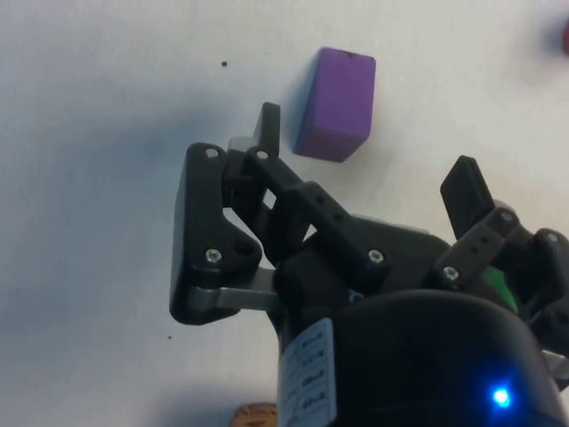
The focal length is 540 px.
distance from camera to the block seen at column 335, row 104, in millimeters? About 256 millimeters.
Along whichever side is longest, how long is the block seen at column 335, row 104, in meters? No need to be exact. About 0.06 meters, I think.
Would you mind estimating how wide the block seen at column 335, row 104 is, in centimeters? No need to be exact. Somewhere near 3 centimeters.
